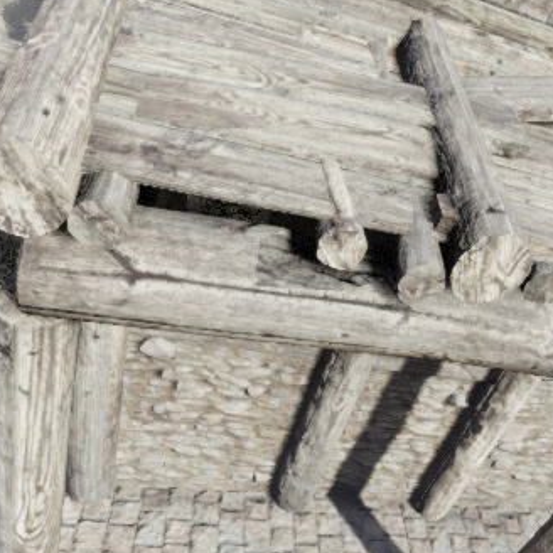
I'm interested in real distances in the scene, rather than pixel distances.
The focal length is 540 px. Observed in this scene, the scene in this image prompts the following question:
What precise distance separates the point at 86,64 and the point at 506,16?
3.10 m

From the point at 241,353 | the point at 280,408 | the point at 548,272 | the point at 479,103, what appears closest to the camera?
the point at 548,272

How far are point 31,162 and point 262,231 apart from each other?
1.05 m

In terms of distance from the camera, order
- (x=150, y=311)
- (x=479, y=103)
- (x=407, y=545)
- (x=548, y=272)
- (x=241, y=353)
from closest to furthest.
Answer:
(x=150, y=311) → (x=548, y=272) → (x=479, y=103) → (x=241, y=353) → (x=407, y=545)

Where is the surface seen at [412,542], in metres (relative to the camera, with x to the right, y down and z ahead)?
(1.92, 3.76, 7.01)

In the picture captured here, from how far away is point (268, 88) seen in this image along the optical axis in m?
3.29

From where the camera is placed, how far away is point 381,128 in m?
3.25

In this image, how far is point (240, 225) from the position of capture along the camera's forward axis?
2.89m

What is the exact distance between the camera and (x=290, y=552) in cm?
659

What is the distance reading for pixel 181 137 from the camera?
9.40 feet

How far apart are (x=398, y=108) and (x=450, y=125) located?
0.34 meters

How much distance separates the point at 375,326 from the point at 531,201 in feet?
4.45

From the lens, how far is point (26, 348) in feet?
9.40

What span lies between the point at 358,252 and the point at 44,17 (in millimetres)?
1898

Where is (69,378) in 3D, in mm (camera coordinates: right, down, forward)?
(-1166, 606, 3209)

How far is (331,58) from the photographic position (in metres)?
3.84

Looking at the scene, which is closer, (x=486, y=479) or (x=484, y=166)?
(x=484, y=166)

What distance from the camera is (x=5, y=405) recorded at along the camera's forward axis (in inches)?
122

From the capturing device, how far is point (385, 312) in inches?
111

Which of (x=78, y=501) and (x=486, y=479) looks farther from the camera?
(x=486, y=479)

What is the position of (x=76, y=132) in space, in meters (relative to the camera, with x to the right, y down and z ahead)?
(-0.84, -0.60, 2.58)

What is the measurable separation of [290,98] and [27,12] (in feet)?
59.5

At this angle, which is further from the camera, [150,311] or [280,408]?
[280,408]
